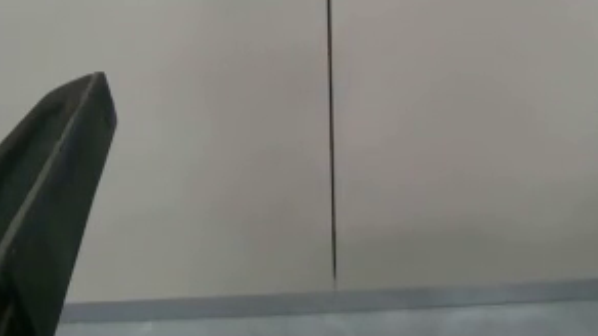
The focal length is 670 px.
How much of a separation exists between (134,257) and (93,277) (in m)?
0.057

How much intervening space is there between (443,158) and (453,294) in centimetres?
26.5

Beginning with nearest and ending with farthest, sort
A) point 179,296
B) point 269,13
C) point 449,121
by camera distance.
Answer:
point 269,13, point 449,121, point 179,296

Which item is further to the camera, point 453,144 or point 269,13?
point 453,144

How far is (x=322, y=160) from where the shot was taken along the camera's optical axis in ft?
2.104

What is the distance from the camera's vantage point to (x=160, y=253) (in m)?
0.723

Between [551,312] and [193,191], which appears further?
[551,312]

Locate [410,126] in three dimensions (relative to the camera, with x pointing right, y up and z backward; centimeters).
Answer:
(10.3, 3.9, -61.4)

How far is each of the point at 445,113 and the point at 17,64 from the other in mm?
374

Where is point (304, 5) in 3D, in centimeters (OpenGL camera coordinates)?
(0.4, 13.0, -52.6)

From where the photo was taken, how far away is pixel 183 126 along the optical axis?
0.606m

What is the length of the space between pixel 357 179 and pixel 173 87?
0.202 metres

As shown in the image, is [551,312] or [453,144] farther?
[551,312]

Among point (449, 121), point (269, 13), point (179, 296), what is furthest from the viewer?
point (179, 296)

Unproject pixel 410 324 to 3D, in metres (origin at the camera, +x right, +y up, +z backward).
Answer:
(0.140, -0.196, -0.850)

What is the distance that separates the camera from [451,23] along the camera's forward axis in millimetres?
542

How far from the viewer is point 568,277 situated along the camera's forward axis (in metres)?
0.769

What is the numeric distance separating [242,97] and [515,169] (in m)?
0.278

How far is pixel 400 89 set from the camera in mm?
585

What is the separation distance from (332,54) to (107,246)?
327 millimetres

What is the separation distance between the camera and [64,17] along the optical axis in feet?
1.729

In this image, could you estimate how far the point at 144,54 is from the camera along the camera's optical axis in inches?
21.79

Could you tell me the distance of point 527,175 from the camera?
2.169 ft
